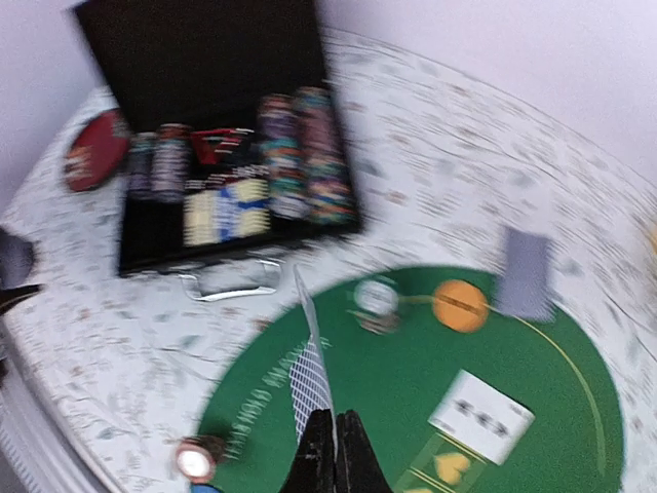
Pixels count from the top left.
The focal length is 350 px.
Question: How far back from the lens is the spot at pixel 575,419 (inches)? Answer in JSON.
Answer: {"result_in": 10.8}

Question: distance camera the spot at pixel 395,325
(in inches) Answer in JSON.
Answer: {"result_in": 13.0}

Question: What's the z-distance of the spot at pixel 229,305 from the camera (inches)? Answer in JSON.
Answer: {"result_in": 14.0}

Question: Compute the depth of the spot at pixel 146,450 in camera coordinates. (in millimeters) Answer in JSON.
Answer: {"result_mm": 309}

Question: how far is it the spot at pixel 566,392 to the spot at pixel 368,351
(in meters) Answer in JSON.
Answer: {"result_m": 0.220}

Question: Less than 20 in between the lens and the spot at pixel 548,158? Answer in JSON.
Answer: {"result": true}

